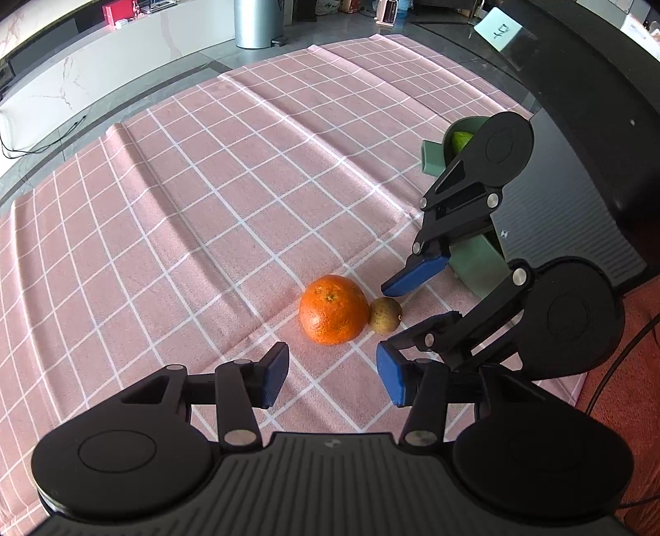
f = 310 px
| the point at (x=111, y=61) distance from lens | 33.1 inches |
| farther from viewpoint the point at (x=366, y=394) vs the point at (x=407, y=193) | The point at (x=407, y=193) |
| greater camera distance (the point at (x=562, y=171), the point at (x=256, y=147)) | The point at (x=256, y=147) |
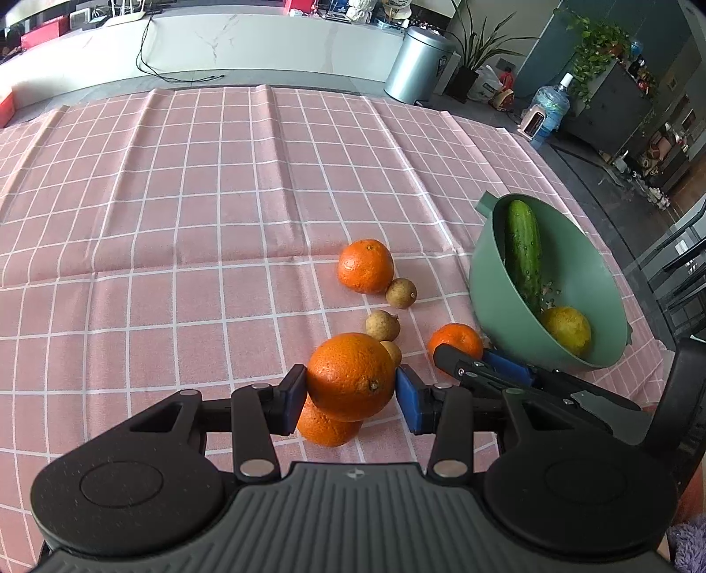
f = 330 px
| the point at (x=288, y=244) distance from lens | 10.9 inches |
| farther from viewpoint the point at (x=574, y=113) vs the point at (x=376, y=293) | The point at (x=574, y=113) |
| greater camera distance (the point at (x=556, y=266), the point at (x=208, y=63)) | The point at (x=208, y=63) |
